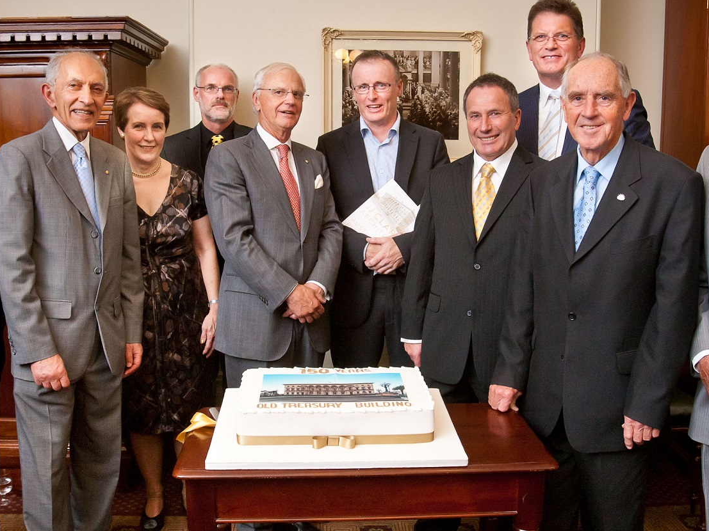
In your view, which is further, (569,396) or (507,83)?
(507,83)

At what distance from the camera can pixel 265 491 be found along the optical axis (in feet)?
6.21

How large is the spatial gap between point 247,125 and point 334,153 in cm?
137

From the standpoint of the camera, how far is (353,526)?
342cm

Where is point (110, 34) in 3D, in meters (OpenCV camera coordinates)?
(-1.17, -1.11, 3.83)

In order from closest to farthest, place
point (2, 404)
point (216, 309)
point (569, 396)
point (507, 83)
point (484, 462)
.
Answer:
point (484, 462), point (569, 396), point (507, 83), point (216, 309), point (2, 404)

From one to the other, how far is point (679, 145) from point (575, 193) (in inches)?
99.2

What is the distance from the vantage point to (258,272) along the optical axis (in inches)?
119

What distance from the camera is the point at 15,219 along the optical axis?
101 inches

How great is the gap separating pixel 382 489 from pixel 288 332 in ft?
4.24

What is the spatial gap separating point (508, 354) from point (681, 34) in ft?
9.60

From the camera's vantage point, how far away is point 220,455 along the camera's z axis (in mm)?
1890

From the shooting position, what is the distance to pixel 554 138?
10.5ft

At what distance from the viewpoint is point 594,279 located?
2.22m

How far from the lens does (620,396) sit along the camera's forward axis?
7.34ft

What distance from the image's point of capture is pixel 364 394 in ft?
6.68

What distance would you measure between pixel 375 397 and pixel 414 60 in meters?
2.86

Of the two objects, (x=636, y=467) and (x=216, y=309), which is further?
(x=216, y=309)

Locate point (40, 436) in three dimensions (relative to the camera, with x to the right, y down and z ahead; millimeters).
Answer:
(-1086, 593, 2712)

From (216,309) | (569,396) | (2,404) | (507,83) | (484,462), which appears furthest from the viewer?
(2,404)

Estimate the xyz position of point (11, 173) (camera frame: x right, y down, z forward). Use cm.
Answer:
(-111, -30, 258)

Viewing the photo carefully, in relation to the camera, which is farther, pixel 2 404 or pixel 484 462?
pixel 2 404

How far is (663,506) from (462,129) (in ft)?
7.55
